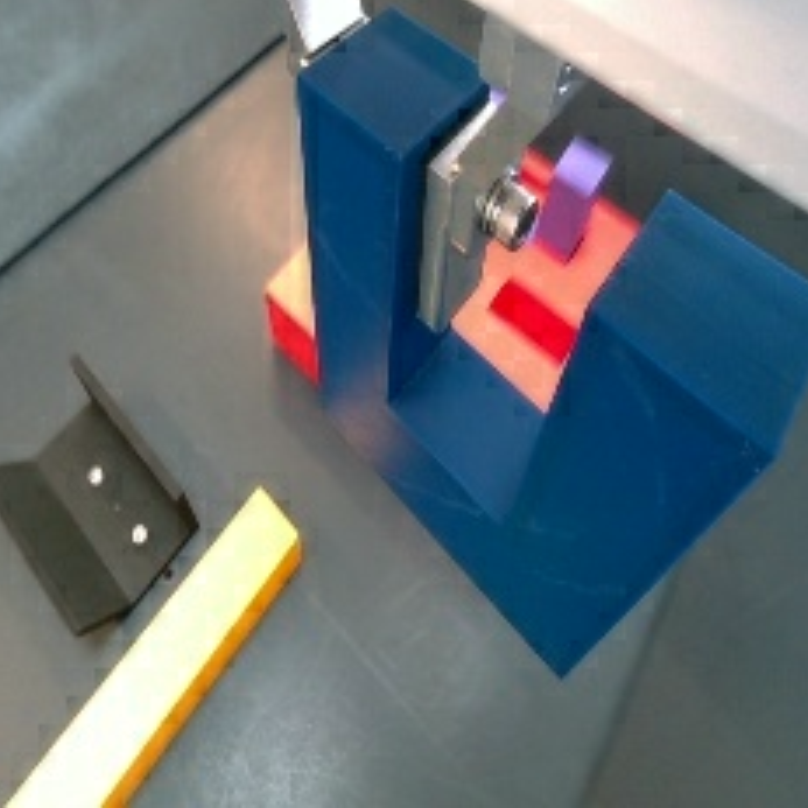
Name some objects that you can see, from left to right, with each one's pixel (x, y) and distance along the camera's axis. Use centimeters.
1. yellow rectangular bar: [103, 757]; 29.5 cm
2. red block with slots: [522, 320]; 42.1 cm
3. purple block: [578, 176]; 38.6 cm

